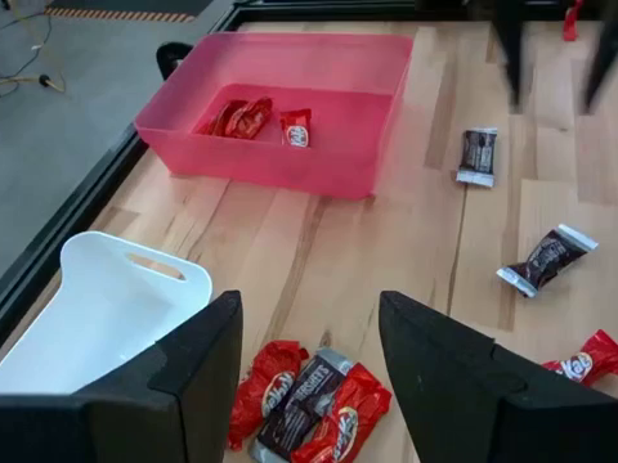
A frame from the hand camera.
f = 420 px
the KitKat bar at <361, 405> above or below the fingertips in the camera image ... below
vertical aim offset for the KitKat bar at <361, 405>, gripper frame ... 142 mm down
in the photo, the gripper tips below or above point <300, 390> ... above
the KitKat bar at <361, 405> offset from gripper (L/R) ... 46 mm right
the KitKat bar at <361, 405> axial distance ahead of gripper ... 121 mm
